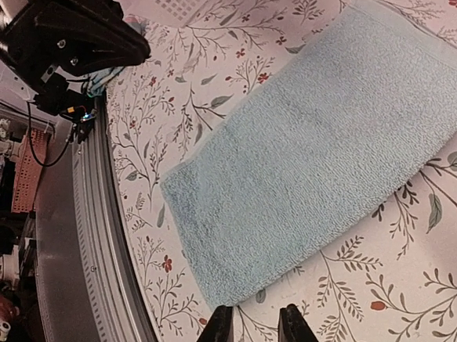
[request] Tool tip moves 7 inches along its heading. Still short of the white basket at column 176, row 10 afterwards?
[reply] yes
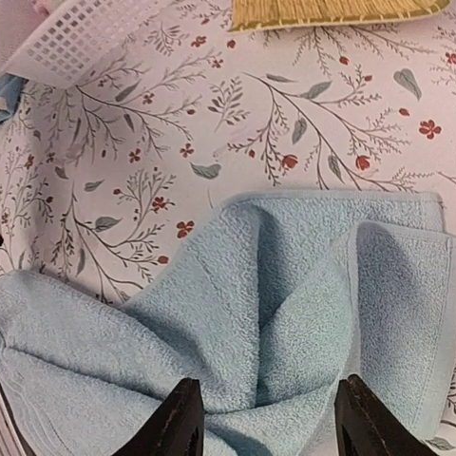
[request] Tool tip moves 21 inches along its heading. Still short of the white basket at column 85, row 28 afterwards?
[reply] no
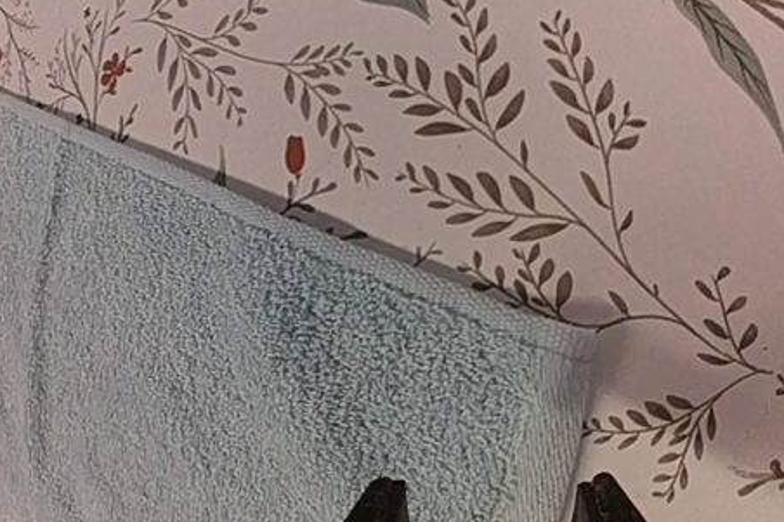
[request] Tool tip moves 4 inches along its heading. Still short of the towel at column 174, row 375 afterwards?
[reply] no
